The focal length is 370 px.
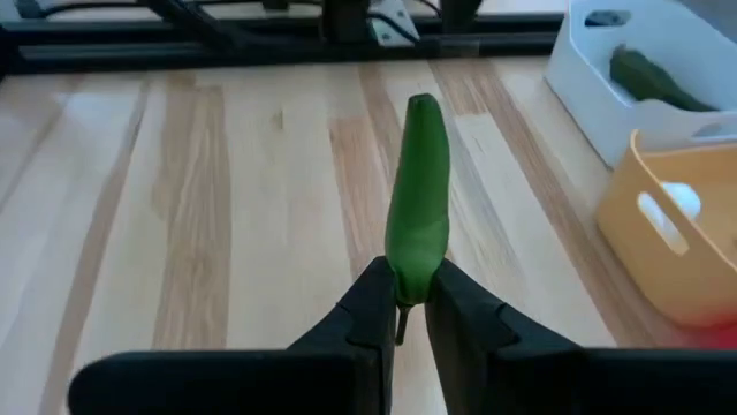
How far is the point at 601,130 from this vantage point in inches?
14.37

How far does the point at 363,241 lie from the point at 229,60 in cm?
27.7

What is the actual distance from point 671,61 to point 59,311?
0.62 metres

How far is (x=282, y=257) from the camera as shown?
11.11 inches

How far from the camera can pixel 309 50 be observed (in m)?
0.43

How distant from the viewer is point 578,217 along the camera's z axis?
325 mm

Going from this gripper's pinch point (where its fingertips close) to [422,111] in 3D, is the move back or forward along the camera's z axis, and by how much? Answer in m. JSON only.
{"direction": "back", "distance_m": 0.027}

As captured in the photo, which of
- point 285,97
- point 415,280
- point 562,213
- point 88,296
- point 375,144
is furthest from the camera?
point 285,97

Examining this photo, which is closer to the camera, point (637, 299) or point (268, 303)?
point (268, 303)

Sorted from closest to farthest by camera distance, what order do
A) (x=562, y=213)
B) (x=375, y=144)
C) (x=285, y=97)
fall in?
(x=562, y=213) < (x=375, y=144) < (x=285, y=97)

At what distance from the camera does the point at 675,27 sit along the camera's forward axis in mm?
414

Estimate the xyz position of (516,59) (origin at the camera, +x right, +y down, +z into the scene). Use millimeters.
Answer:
(183, -193, 478)

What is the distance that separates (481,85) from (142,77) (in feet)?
1.25

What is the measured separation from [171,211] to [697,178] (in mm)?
463

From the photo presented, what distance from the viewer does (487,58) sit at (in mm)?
475

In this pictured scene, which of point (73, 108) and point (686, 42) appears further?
point (686, 42)

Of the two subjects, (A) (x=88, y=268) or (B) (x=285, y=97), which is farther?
(B) (x=285, y=97)

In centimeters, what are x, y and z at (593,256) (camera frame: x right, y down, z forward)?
(17.8, 3.8, 30.1)

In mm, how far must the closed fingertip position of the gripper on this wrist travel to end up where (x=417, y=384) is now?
155

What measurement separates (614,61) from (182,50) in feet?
1.64

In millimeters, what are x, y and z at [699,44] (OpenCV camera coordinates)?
(343, -174, 391)

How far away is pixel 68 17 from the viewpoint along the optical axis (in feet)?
1.49

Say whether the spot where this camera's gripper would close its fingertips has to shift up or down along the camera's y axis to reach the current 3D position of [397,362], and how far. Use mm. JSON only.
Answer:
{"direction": "down", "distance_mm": 80}

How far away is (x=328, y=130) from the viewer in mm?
372

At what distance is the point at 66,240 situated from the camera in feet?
0.91

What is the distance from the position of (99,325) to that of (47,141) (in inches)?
8.09

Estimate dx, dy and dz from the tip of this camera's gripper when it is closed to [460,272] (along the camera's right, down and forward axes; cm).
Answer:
(1.1, -0.3, -1.6)
